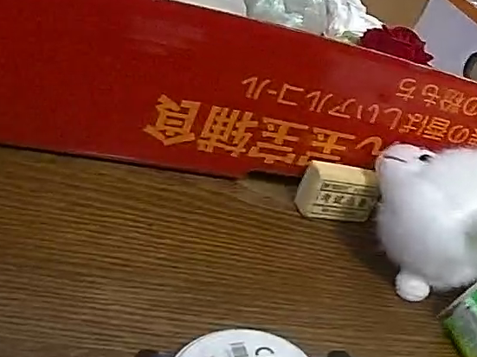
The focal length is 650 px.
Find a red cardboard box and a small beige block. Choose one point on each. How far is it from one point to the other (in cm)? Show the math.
Red cardboard box: pixel (163, 87), depth ≈ 23.3 cm
Small beige block: pixel (336, 191), depth ≈ 26.1 cm
Offset across the image ≈ 7.7 cm
Depth offset = 26.1 - 23.3 = 2.8 cm
Distance = √(offset across the image² + depth offset²) = √(7.7² + 2.8²) = 8.2 cm
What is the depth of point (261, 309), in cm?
21.2
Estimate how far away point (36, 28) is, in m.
0.207
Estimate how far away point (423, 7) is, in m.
0.480
